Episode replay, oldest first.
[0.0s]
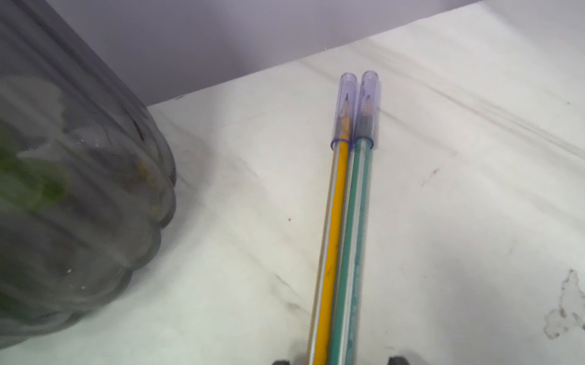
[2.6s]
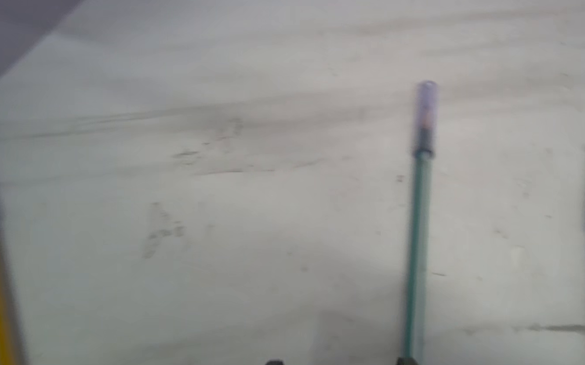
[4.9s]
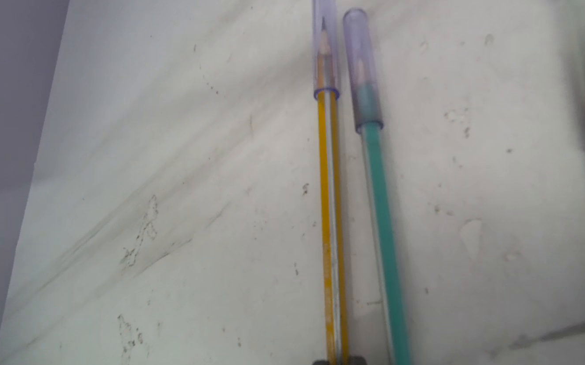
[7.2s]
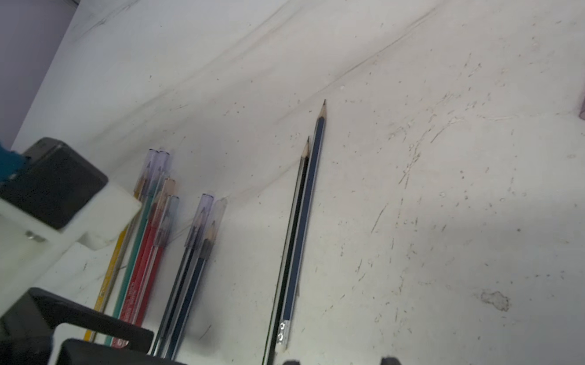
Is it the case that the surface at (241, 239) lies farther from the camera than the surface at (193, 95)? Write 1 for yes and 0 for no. 0
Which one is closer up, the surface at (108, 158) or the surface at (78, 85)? The surface at (108, 158).
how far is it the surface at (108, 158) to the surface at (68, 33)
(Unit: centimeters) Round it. roughly 36 cm
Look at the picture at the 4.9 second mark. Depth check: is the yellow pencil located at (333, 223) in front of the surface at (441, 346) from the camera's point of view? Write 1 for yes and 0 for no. 0
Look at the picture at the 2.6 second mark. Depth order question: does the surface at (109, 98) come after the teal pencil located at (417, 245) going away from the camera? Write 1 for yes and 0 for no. 1
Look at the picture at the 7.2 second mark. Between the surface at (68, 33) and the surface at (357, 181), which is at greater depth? The surface at (68, 33) is further away.
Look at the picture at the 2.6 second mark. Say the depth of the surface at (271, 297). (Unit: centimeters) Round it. Looks like 14 cm.
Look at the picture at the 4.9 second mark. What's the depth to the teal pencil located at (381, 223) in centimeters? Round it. 10 cm or so.
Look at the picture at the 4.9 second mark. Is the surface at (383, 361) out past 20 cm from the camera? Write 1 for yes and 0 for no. 0
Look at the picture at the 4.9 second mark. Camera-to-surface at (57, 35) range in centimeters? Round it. About 35 cm from the camera.
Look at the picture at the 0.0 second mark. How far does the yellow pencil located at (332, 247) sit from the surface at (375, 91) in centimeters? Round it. Roughly 9 cm.
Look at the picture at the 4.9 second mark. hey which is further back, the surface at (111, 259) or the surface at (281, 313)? The surface at (111, 259), by depth.
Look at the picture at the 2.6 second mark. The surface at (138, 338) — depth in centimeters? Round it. Approximately 14 cm.
